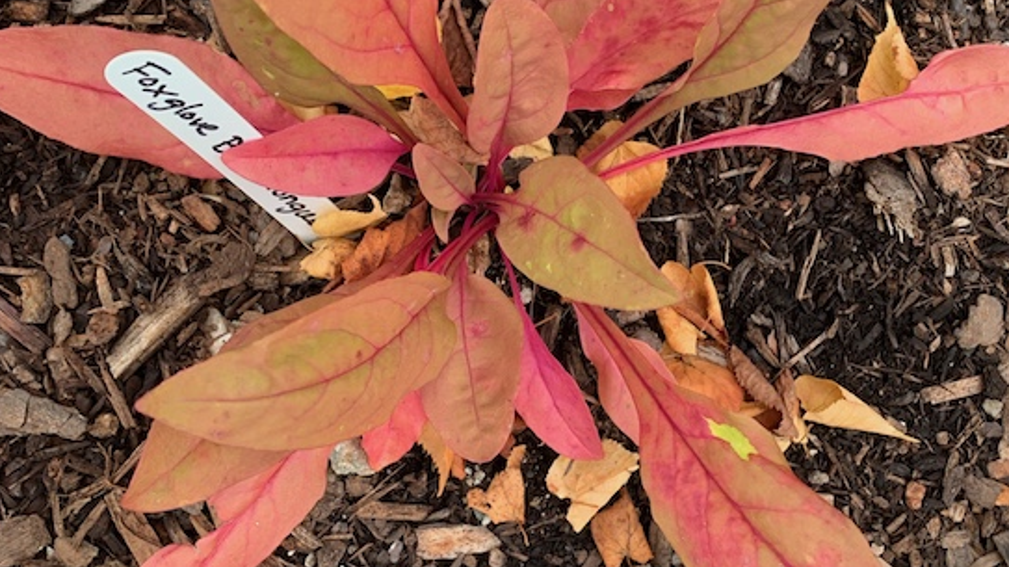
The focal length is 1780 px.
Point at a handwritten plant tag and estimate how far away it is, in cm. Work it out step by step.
Pixel: (207, 129)
Endpoints: (123, 54), (314, 235)
Span in the image = sqrt((314 - 123)^2 + (235 - 54)^2) = 263 px
Real span: about 8.0 cm
Depth = focal length * real span / span in the image = 1780 * 8.0 / 263 = 54.1 cm
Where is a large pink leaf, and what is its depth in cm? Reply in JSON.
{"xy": [770, 543], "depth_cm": 53.4}
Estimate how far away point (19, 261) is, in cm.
63.5
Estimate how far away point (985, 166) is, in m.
0.668
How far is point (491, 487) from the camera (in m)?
0.636
